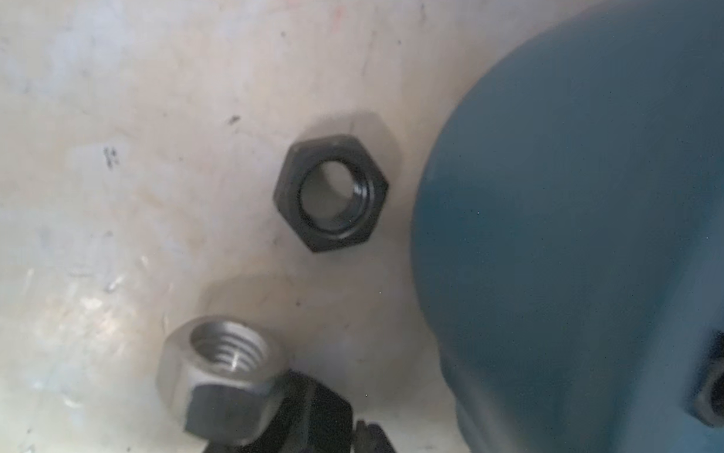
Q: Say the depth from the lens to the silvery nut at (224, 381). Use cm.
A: Maybe 7 centimetres.
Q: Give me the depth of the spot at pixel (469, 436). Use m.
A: Roughly 0.12 metres.
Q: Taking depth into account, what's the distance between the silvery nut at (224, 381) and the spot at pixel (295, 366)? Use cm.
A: They're about 3 centimetres apart.
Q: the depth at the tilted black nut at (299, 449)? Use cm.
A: I'd estimate 8 centimetres.
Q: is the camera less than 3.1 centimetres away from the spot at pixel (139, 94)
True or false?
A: False.
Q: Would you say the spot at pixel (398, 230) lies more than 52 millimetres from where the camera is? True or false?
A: True.
